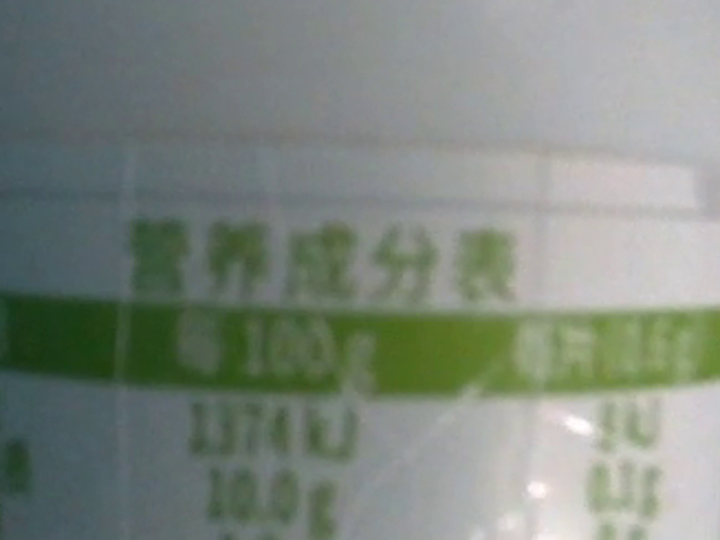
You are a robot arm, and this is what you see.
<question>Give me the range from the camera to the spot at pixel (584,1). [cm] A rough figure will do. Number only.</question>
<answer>5</answer>
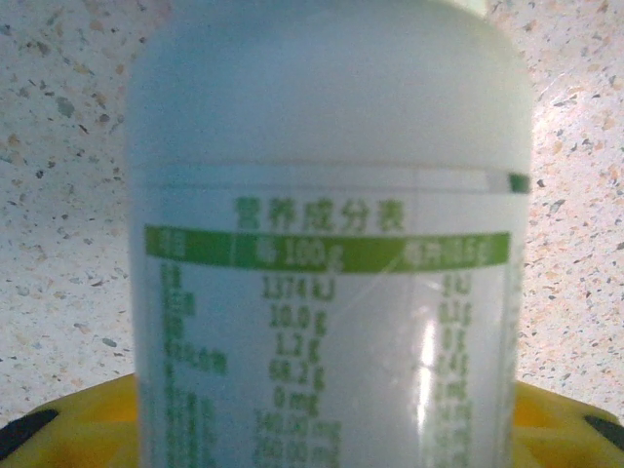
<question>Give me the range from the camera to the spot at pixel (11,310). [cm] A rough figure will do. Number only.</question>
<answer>13</answer>
